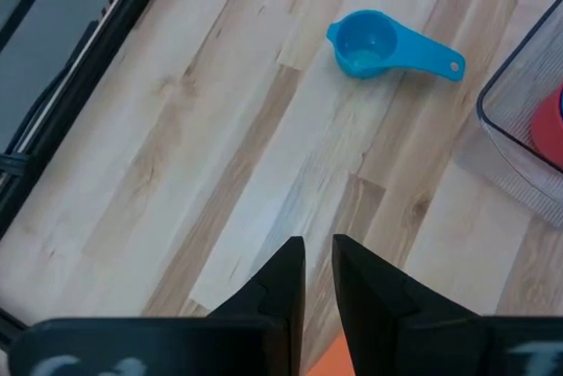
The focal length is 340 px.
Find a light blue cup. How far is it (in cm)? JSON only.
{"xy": [366, 45], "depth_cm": 35.6}
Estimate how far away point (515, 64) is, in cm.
34.9
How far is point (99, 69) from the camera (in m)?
0.40
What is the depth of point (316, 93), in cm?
36.9
